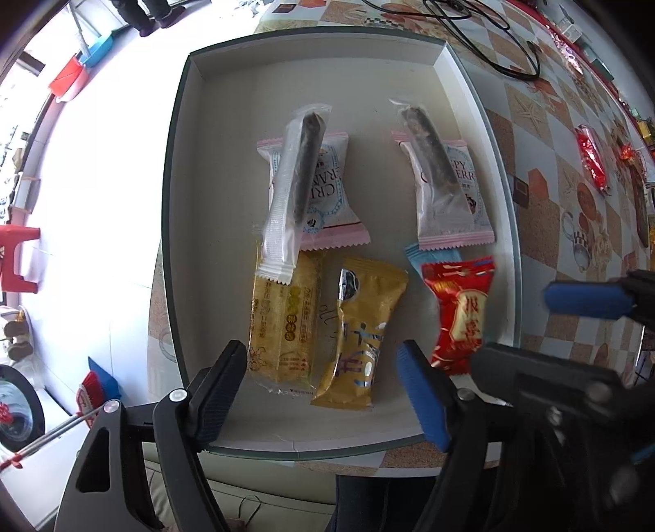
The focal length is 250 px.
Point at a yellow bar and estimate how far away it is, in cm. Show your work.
Location: (283, 319)
Opposite edges: (251, 315), (315, 321)
Span in the image = √((315 − 251)² + (321 − 315)²) = 64 px
Actual span ≈ 3.6 cm
Distance = focal length × actual span / span in the image = 250 × 3.6 / 64 = 14.1 cm
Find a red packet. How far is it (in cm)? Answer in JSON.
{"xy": [458, 310], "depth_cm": 12.3}
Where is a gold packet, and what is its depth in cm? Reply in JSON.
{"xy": [360, 327], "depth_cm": 13.6}
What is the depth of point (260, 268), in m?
0.120
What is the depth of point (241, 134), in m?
0.148
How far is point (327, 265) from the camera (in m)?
0.148
